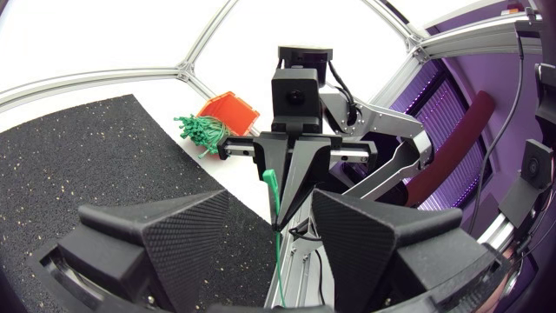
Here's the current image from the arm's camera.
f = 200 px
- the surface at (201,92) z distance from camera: 0.806 meters
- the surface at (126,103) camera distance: 0.429 meters
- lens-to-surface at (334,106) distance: 0.261 meters
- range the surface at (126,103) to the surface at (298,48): 0.481 meters
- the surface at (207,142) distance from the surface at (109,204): 0.266 meters
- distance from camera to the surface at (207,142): 0.451 meters
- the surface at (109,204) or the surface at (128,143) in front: The surface at (109,204)
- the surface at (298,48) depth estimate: 0.207 meters
